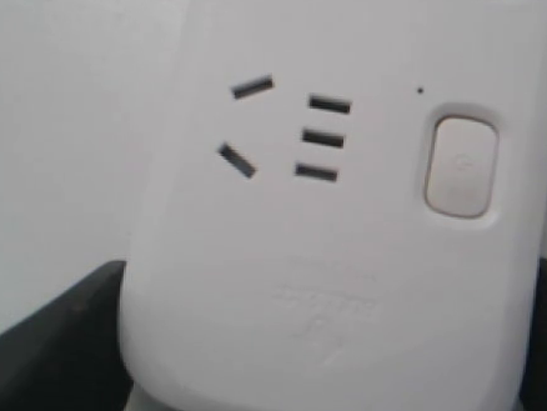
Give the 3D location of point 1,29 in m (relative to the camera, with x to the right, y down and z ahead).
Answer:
(-0.060, -0.039, 0.141)

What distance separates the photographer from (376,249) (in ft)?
0.34

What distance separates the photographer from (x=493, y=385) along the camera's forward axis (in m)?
0.10

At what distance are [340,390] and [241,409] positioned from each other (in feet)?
0.05

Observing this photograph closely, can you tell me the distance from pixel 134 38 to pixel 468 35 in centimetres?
7.4

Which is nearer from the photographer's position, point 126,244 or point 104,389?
point 104,389

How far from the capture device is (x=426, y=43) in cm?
10.6

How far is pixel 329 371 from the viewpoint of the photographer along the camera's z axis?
10.1 cm

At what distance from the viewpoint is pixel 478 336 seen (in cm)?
10.0

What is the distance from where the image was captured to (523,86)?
105mm

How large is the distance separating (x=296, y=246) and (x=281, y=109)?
2.4cm

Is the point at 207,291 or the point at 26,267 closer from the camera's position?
the point at 207,291

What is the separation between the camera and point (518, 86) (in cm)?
10.5

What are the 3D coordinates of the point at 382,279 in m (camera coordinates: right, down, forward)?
(0.018, 0.012, 0.102)

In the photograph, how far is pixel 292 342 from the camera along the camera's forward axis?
10.1cm

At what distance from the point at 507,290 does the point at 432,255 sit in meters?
0.01

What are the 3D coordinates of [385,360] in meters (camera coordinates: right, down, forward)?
(0.018, 0.025, 0.100)

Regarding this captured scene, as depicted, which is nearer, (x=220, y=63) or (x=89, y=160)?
(x=220, y=63)

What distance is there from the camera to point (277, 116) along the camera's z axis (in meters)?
0.11

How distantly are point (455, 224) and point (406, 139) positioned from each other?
0.055 ft

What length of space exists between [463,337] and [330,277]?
0.02 meters
